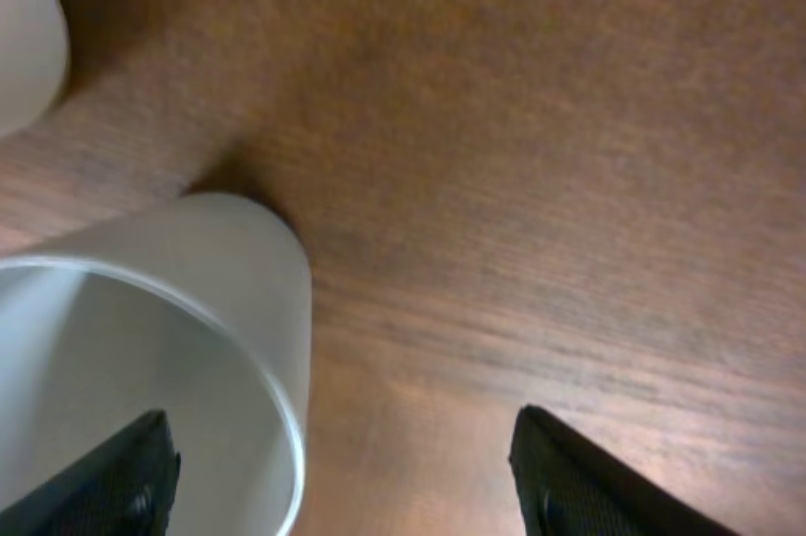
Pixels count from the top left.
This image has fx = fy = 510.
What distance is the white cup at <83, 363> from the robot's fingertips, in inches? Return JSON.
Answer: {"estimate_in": 3.3}
